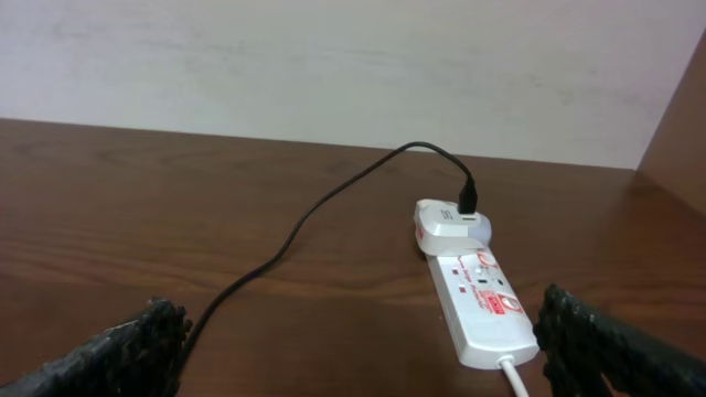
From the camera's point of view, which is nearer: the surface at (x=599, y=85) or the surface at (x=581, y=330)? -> The surface at (x=581, y=330).
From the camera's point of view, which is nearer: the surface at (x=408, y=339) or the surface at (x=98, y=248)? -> The surface at (x=408, y=339).
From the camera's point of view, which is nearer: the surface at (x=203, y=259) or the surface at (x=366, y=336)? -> The surface at (x=366, y=336).
